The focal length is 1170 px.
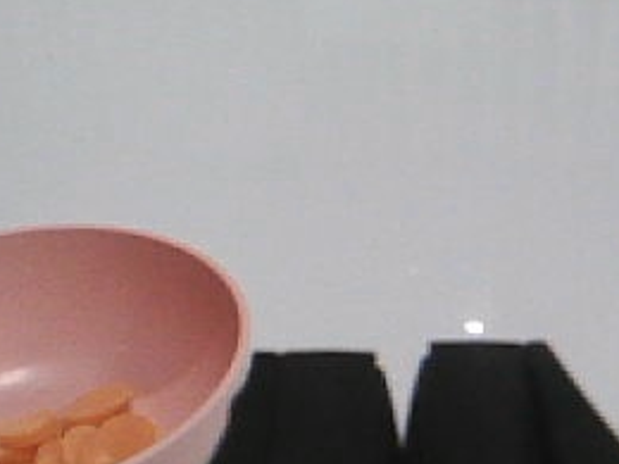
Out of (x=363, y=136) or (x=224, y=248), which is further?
(x=363, y=136)

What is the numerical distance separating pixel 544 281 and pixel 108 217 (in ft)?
0.635

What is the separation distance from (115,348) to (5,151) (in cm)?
21.2

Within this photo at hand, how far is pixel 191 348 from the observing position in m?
0.398

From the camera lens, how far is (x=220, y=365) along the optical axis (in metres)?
0.381

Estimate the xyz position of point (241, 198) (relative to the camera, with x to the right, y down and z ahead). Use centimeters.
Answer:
(-3.1, -1.5, 53.9)

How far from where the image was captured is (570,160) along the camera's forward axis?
0.562 meters

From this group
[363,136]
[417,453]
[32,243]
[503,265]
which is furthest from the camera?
[363,136]

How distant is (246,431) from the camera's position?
0.331ft

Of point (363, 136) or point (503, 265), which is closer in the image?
point (503, 265)

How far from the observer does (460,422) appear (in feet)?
0.340

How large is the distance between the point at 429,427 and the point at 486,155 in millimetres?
475

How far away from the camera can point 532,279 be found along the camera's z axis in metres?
0.474

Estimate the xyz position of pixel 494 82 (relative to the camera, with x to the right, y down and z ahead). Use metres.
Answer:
(0.103, -0.083, 0.645)

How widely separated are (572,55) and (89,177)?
0.293 metres

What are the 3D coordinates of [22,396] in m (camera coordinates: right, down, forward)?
(-0.095, 0.054, 0.405)

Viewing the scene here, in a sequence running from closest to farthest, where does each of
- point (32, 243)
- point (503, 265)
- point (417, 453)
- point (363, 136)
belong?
point (417, 453) → point (32, 243) → point (503, 265) → point (363, 136)

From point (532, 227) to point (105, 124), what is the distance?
232 mm

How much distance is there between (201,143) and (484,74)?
0.568ft

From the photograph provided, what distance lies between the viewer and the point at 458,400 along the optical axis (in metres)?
0.107

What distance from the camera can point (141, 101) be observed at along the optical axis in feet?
2.082

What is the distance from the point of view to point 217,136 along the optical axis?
0.595 metres
